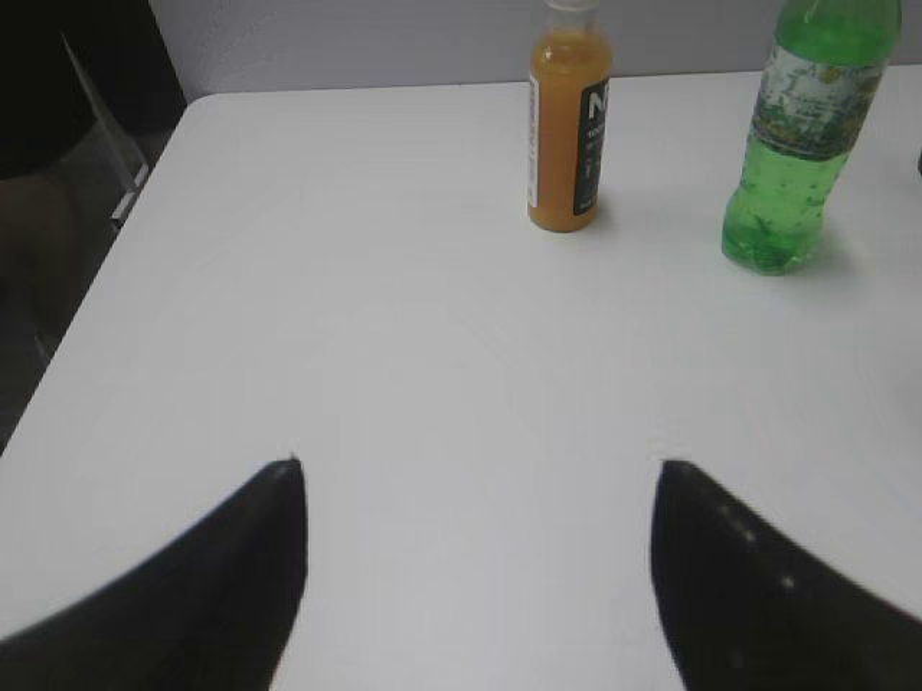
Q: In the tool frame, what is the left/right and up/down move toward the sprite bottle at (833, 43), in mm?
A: right by 174, then up by 80
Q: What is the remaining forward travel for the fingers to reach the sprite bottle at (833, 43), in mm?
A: 270
